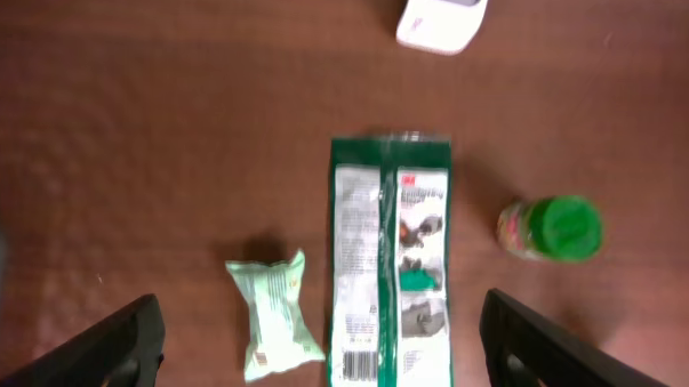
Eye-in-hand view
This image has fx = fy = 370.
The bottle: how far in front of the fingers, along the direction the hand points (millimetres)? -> 239
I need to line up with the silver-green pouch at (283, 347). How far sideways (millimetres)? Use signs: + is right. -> -40
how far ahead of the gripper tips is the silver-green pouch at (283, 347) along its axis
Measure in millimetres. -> 182
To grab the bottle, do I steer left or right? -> right
